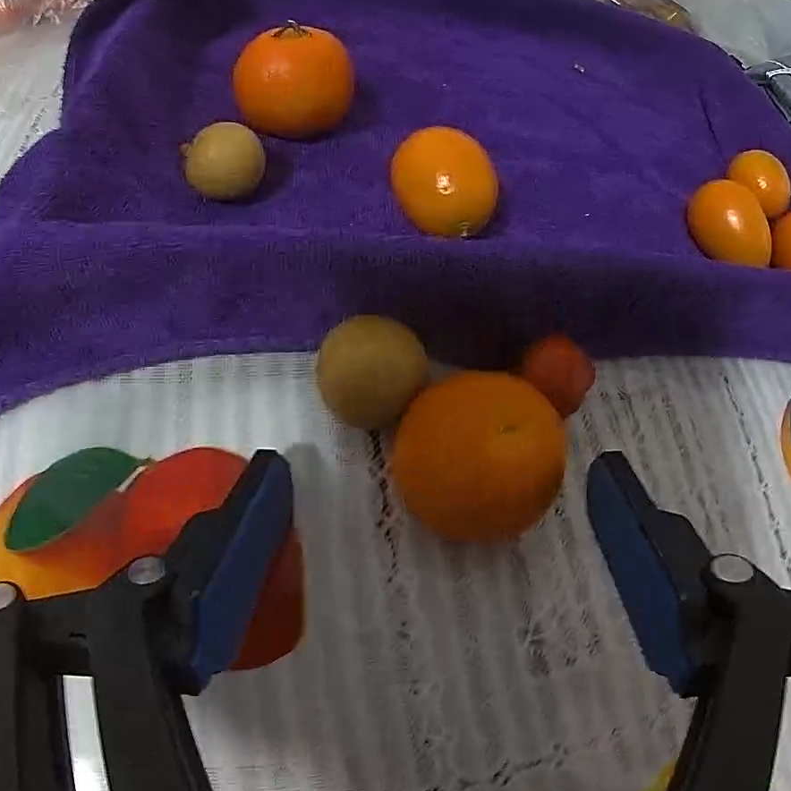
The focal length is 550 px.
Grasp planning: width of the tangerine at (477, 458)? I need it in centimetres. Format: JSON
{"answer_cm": 3.8}
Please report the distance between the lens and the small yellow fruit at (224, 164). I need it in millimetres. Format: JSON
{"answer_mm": 146}
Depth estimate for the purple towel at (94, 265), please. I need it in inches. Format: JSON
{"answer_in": 4.1}
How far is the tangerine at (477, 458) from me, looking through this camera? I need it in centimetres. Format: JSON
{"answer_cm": 10.8}
